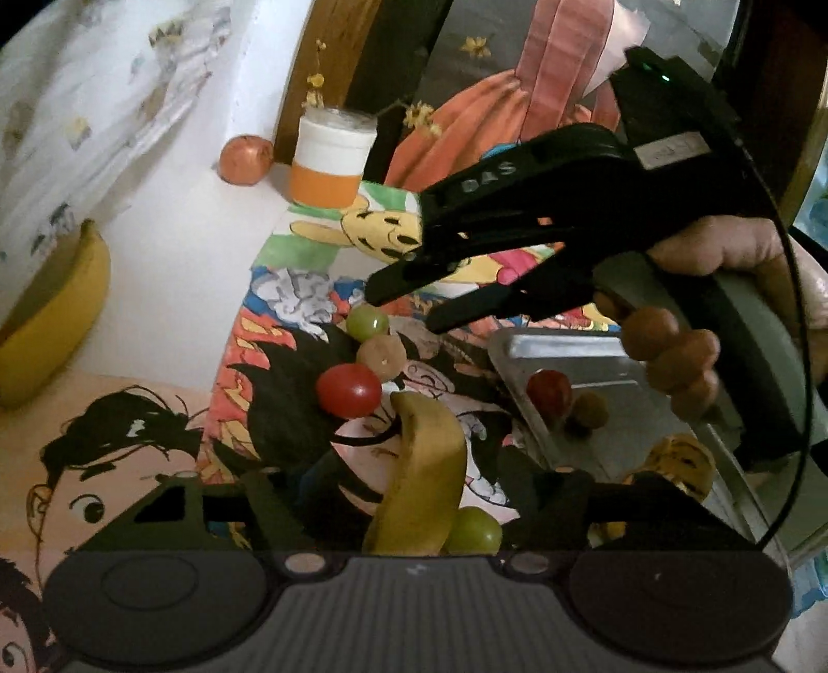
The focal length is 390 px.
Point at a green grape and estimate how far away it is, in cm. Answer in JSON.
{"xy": [367, 322], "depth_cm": 22.6}
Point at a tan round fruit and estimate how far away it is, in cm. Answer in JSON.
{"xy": [381, 355], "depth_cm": 20.3}
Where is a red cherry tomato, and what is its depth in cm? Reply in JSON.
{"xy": [348, 391], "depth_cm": 17.6}
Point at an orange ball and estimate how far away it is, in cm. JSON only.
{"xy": [245, 159], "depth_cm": 34.8}
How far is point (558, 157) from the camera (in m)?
0.11
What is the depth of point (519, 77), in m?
0.55
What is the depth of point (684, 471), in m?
0.17
